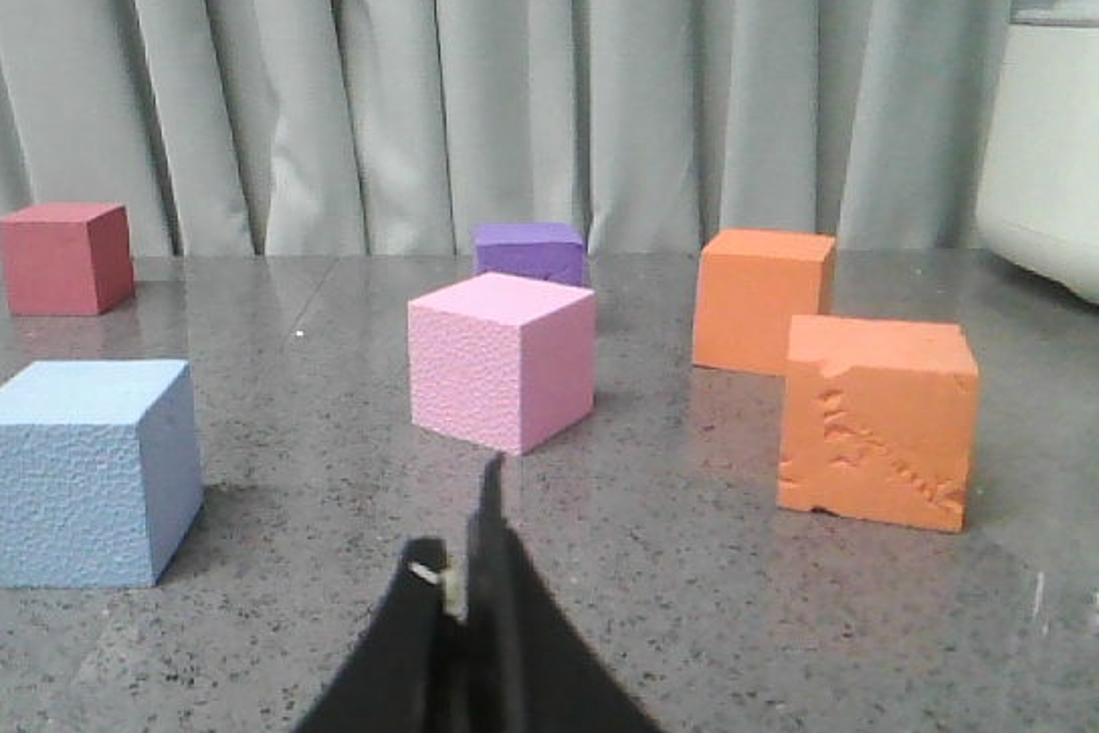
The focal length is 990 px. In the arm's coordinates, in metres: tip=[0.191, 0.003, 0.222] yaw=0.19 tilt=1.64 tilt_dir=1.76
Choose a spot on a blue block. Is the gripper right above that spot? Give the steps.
Blue block: pixel (77, 457)
Going straight down, the gripper lands: below the picture
Error right in the picture ≈ -0.128 m
Error up in the picture ≈ 0.195 m
Picture right, in the arm's axes = (cos(yaw), sin(yaw)) = (cos(0.19), sin(0.19)) = (0.982, 0.189)
Picture up, in the arm's axes = (-sin(yaw), cos(yaw)) = (-0.189, 0.982)
Move = error right × picture right + error up × picture up = -0.128 × (0.982, 0.189) + 0.195 × (-0.189, 0.982) = (-0.163, 0.167) m
Target = tip + move = (0.191, 0.003) + (-0.163, 0.167) = (0.028, 0.170) m
Length of the move = √((-0.163)² + 0.167²) = 0.233 m
Lined up (within 0.02 m)? 0.233 ≥ 0.02, so no
